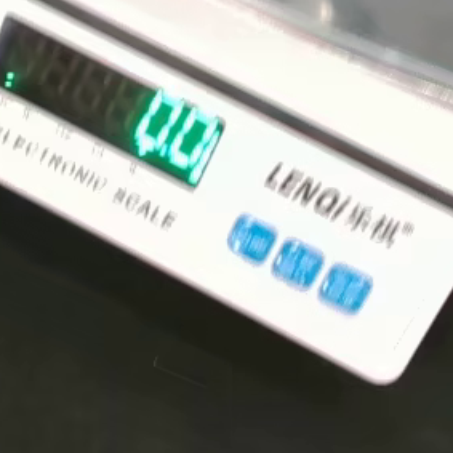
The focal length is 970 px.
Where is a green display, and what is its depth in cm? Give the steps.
Location: (151, 124)
Opposite edges: (86, 132), (117, 72)
Size in the image = sqrt((117 - 86)^2 + (132 - 72)^2) = 68 px
True size ≈ 2.2 cm
Depth = focal length * true size / size in the image = 970 * 2.2 / 68 = 31.4 cm
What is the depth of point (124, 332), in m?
0.329
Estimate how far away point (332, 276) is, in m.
0.299
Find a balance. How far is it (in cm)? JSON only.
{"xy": [258, 12], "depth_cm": 28.0}
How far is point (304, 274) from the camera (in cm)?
30.2
